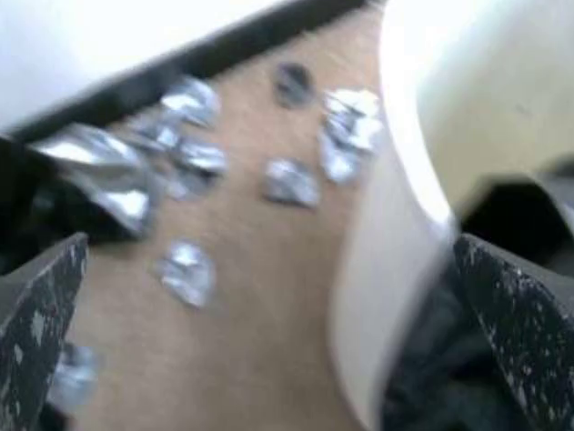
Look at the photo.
- distance from camera to the silver scraps @ 188,271?
- 0.479 meters.
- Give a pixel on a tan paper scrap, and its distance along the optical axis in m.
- I'd need a view that shows the tan paper scrap, and this one doesn't.
- So is the spot at pixel 36,132 further from the camera than 0.2 meters, would you say? (Y/N)
- Y.
